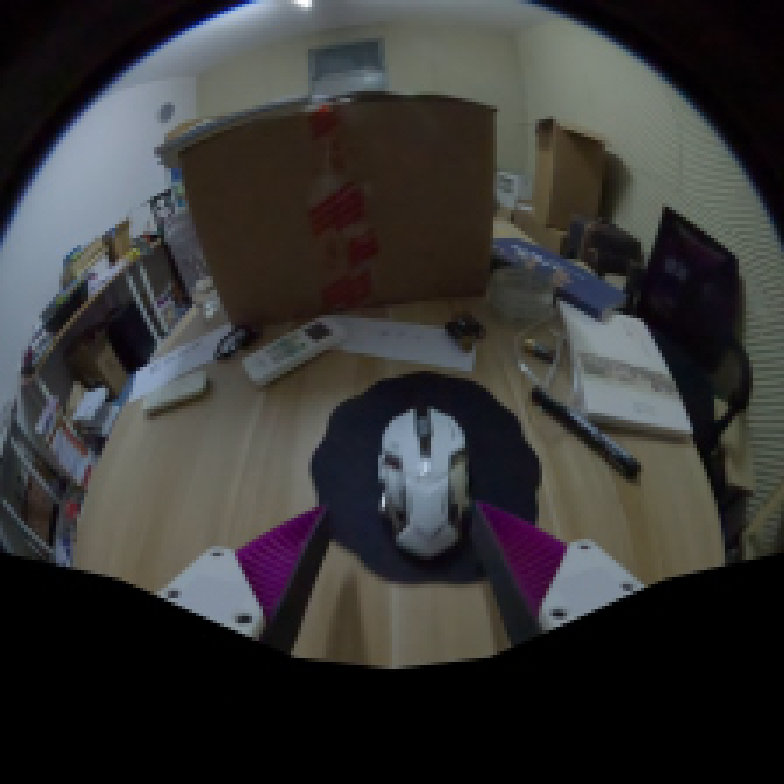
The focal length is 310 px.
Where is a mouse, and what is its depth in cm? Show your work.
Location: (421, 460)
Endpoints: (383, 483), (467, 483)
Size in the image = 467 - 383 = 84 px
Physical size ≈ 6.1 cm
Distance from the camera = focal length × physical size / size in the image = 310 × 6.1 / 84 = 22.5 cm
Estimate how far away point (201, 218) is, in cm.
29.4
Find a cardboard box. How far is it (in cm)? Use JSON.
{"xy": [299, 208], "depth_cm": 31.8}
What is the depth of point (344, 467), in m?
0.262
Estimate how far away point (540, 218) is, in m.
1.677
